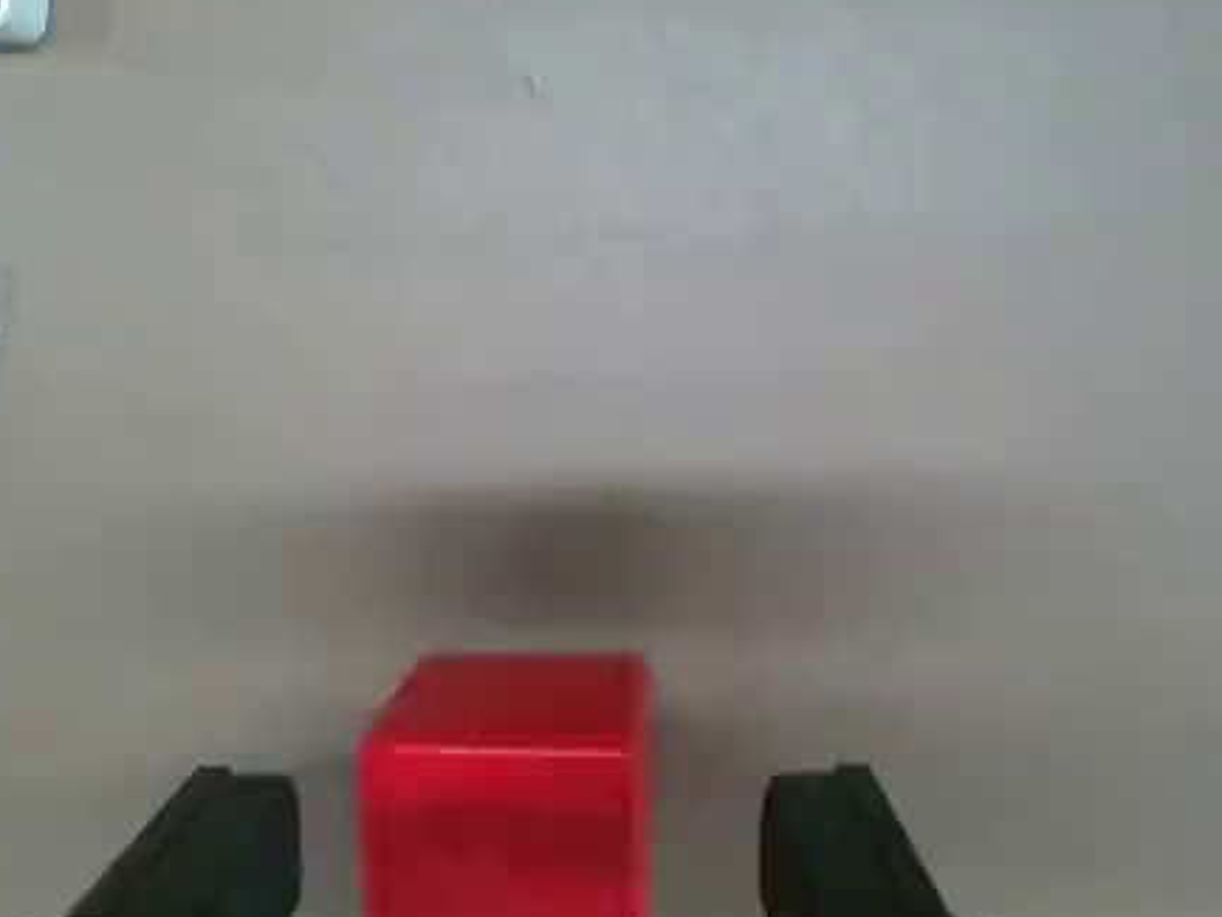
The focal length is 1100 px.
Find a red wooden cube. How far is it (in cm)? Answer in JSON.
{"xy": [506, 830], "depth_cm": 18.0}
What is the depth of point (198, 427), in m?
0.227
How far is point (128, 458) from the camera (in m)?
0.228
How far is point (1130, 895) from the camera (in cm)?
23.0
